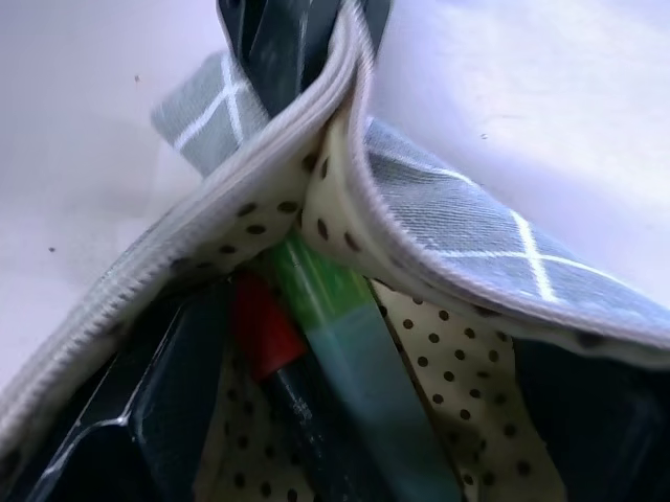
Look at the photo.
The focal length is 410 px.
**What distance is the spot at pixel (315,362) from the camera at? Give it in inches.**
About 3.7 inches from the camera.

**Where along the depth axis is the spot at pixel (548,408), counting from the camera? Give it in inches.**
The camera is 3.0 inches from the spot at pixel (548,408).

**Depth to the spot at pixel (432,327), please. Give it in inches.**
4.1 inches, roughly.

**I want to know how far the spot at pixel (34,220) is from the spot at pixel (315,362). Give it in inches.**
They're about 3.4 inches apart.

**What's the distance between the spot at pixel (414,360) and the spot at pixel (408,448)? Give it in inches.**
Looks like 0.8 inches.

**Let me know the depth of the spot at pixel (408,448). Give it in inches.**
That's 3.6 inches.

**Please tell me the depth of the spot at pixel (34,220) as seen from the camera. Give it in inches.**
4.4 inches from the camera.

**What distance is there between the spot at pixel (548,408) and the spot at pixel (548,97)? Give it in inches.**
My estimate is 4.3 inches.

